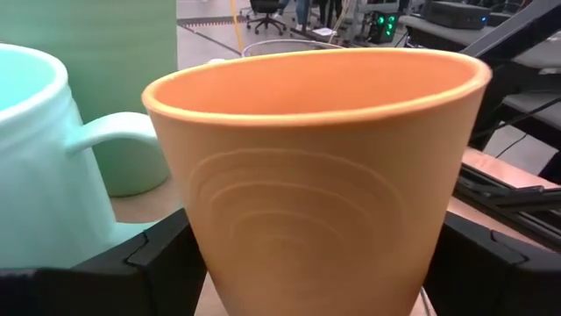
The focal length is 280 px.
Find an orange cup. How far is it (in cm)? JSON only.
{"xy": [312, 137], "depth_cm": 4.7}
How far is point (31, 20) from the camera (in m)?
0.104
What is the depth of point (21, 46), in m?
0.109
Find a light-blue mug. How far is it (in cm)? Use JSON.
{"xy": [61, 227], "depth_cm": 9.1}
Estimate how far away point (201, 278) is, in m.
0.089
